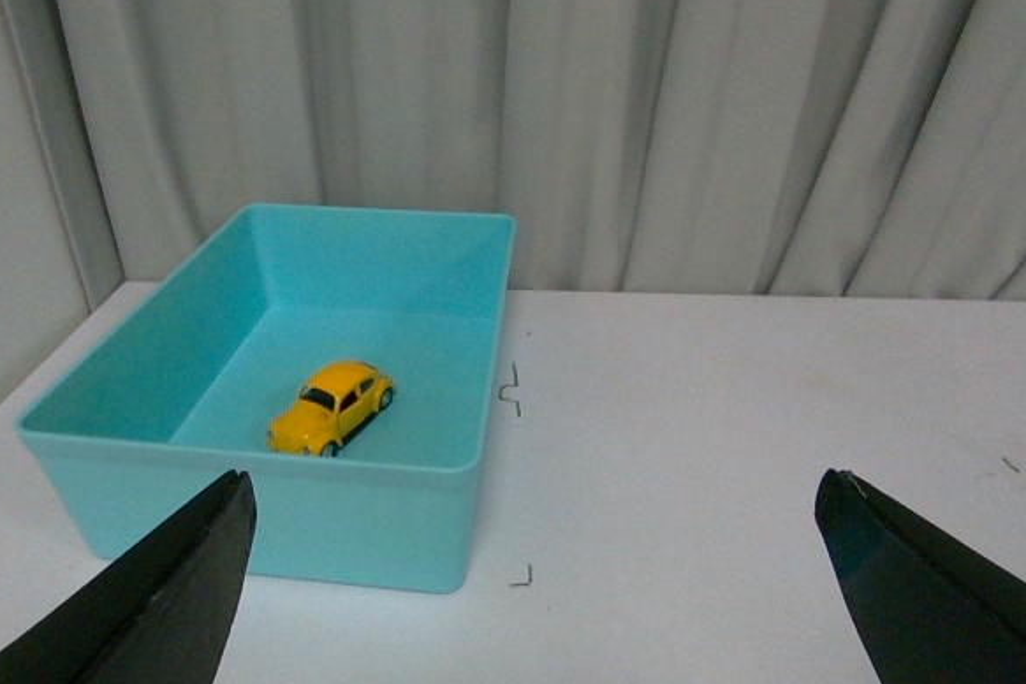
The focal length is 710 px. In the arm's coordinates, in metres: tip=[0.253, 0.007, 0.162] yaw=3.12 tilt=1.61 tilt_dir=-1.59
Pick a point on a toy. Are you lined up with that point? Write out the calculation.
Toy: at (333, 407)
Where the gripper would land, going straight down: below the image
Gap right in the image ≈ -0.086 m
Gap up in the image ≈ 0.294 m
Image right, in the arm's axes = (cos(yaw), sin(yaw)) = (cos(3.12), sin(3.12)) = (-1.000, 0.022)
Image up, in the arm's axes = (-sin(yaw), cos(yaw)) = (-0.022, -1.000)
Move = gap right × image right + gap up × image up = -0.086 × (-1.000, 0.022) + 0.294 × (-0.022, -1.000) = (0.080, -0.296) m
New position = tip + move = (0.253, 0.007) + (0.080, -0.296) = (0.333, -0.289) m
Length of the move = √(0.080² + (-0.296)²) = 0.307 m
Lined up (within 0.02 m)? 0.307 ≥ 0.02, so no
